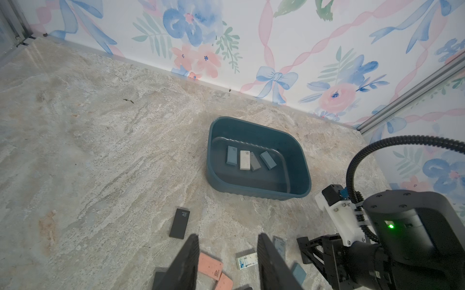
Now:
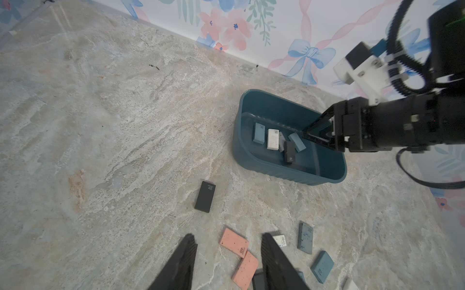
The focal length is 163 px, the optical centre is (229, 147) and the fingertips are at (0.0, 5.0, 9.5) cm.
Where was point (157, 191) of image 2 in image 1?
[131, 224]
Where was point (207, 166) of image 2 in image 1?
[181, 193]
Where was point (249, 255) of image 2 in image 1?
[223, 277]
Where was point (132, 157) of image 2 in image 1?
[106, 192]
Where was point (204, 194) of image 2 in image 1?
[178, 222]
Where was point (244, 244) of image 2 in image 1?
[218, 266]
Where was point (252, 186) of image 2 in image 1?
[226, 207]
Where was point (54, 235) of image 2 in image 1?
[22, 283]
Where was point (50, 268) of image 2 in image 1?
out of view
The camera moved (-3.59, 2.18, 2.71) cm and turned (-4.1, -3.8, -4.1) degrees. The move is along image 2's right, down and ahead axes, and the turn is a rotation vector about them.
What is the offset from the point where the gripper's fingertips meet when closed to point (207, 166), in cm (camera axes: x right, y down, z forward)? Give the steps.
Same point in image 1: (181, 193)
Lens distortion: small
With the camera's turn undone = (181, 193) rotated by (4.1, 3.8, 4.1) degrees = (191, 177)
Parallax in x = 191 - 207 = -16 px
Pixels from centre = 191 - 229 = -38 px
Depth = (focal length * move right - pixels from centre * move ahead) / parallax = (163 * (-3.59) - (-38) * 2.71) / (-16) = (-585.17 - (-102.98)) / (-16) = -482.19 / (-16) = 30.1 cm
Right of the camera = (x - centre x) * depth / focal length = (207 - 229) * 30.1 / 163 = -4.1 cm
Down from the camera = (y - centre y) * depth / focal length = (166 - 147) * 30.1 / 163 = 3.5 cm
Offset = (right, down, depth) - fingertips = (-4.1, 3.5, 30.1) - (0.0, 5.0, 9.5) = (-4.1, -1.5, 20.6) cm
Between the fingers? no
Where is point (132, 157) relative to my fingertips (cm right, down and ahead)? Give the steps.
Same point in image 1: (106, 192)
Lens distortion: small, but non-square pixels can throw off triangulation
Depth ~ 27.1 cm
Right of the camera = (x - centre x) * depth / focal length = (132 - 229) * 27.1 / 163 = -16.1 cm
Down from the camera = (y - centre y) * depth / focal length = (157 - 147) * 27.1 / 163 = 1.7 cm
Offset = (right, down, depth) - fingertips = (-16.1, 1.7, 27.1) - (0.0, 5.0, 9.5) = (-16.1, -3.3, 17.6) cm
Between the fingers? no
